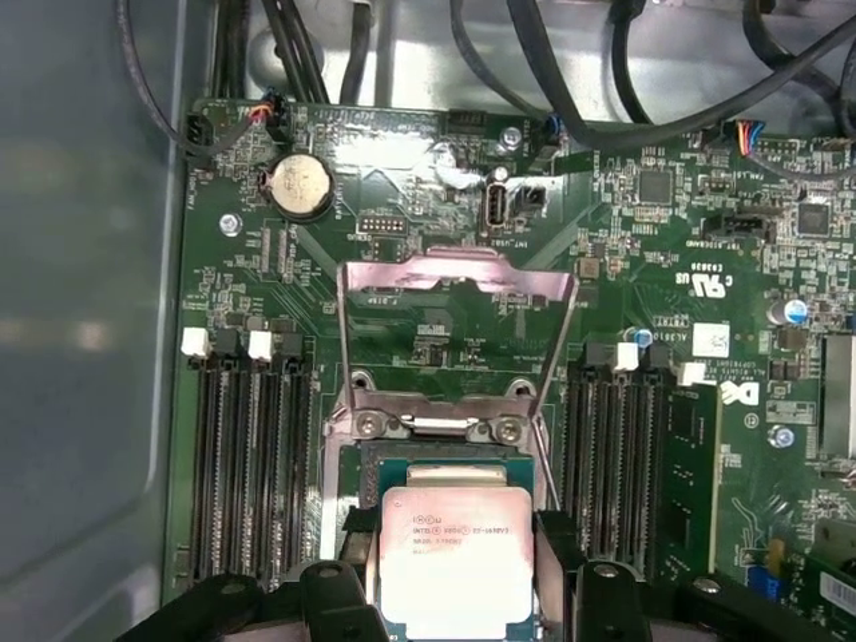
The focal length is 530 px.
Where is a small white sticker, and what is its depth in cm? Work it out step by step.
Pixel: (712, 337)
Opposite edges: (693, 341), (729, 341)
Apparent size = 729 - 693 = 36 px
Real size ≈ 1.3 cm
Depth = focal length · real size / apparent size = 530 · 1.3 / 36 = 19.1 cm
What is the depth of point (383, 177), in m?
0.18
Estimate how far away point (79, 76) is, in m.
0.13
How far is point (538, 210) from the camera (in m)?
0.19
